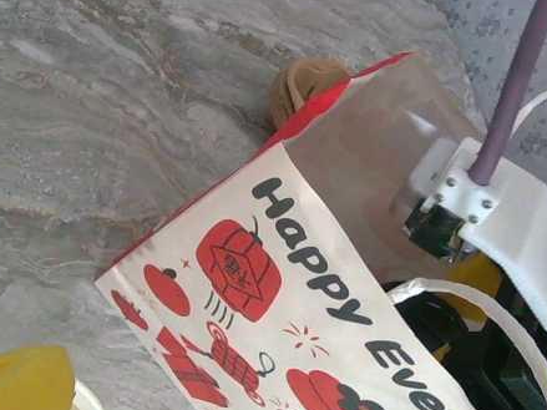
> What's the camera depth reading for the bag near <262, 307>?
22.6 cm
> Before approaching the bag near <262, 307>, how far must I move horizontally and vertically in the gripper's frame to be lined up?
Left: 2.2 cm, down: 7.5 cm
